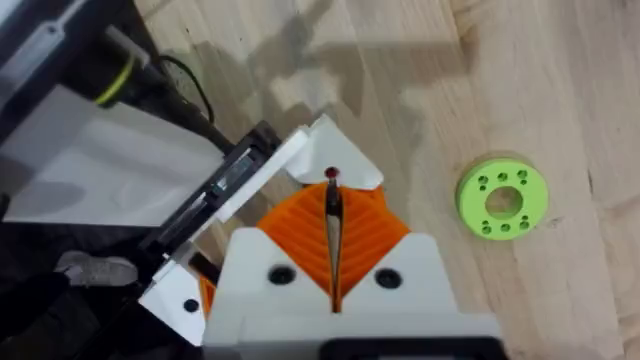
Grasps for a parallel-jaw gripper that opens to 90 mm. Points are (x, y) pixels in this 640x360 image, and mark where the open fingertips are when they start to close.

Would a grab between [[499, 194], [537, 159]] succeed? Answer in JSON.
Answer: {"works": true}

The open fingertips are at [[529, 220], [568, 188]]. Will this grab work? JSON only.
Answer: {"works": false, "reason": "finger_hits_object"}

